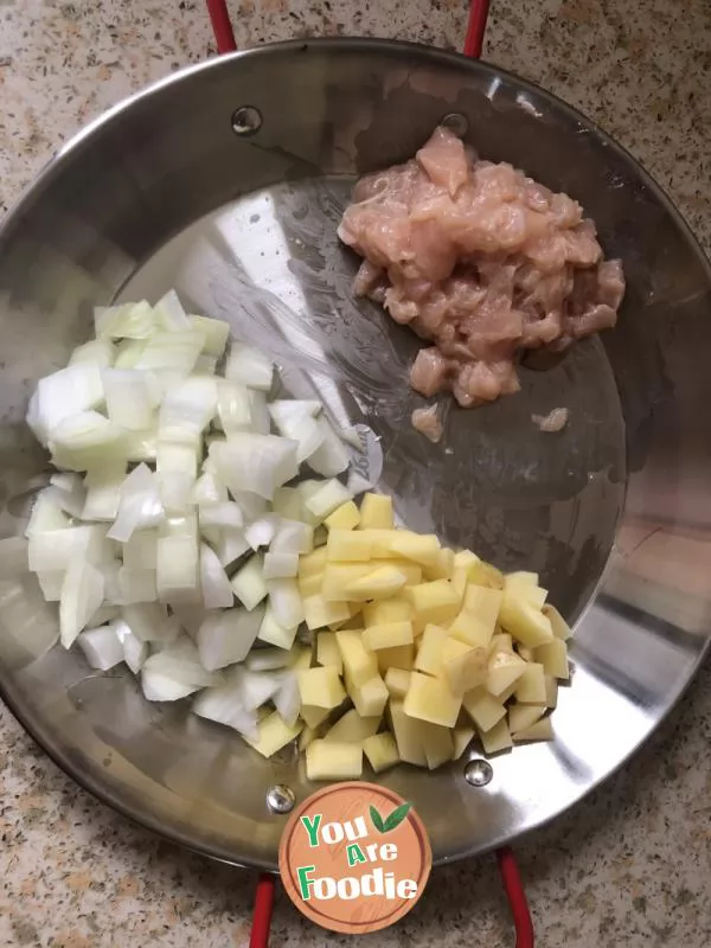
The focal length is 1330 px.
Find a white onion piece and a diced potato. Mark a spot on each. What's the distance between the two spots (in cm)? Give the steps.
White onion piece: at (78, 599), depth ~ 50.2 cm
Diced potato: at (407, 735), depth ~ 51.4 cm
Offset in the image plane ~ 13.6 cm
Depth offset = 51.4 - 50.2 = 1.2 cm
Total distance = sqrt(offset in the image plane**2 + depth offset**2) = sqrt(13.6**2 + 1.2**2) = 13.7 cm
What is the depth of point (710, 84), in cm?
57.0
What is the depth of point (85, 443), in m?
0.501
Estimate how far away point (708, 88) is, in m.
0.570
